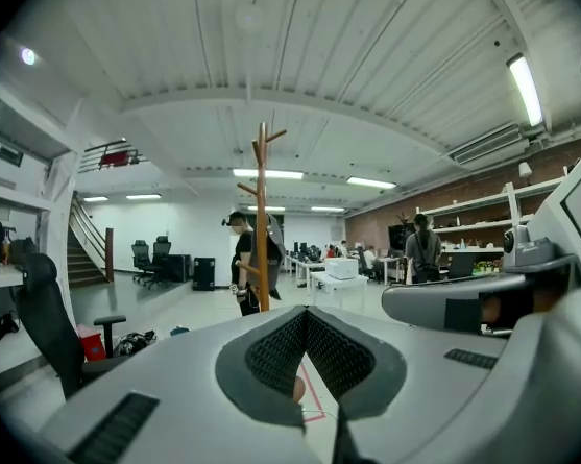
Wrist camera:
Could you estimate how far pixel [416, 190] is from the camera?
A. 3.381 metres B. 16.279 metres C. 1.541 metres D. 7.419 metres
A.
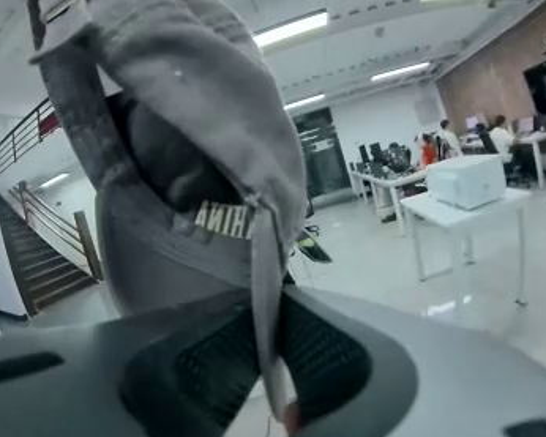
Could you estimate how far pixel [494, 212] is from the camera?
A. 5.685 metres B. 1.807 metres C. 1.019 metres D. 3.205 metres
C.
